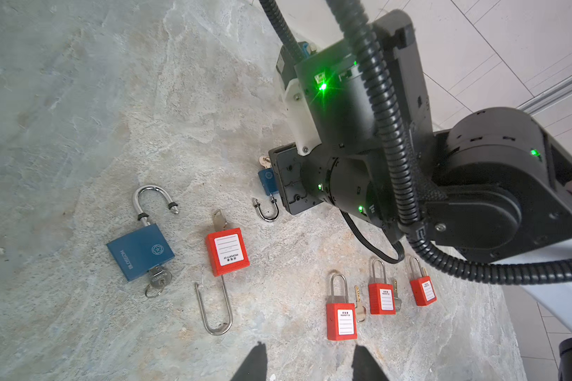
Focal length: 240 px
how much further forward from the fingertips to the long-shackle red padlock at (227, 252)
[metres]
0.167

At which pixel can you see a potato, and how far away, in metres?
No potato in this image

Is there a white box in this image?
No

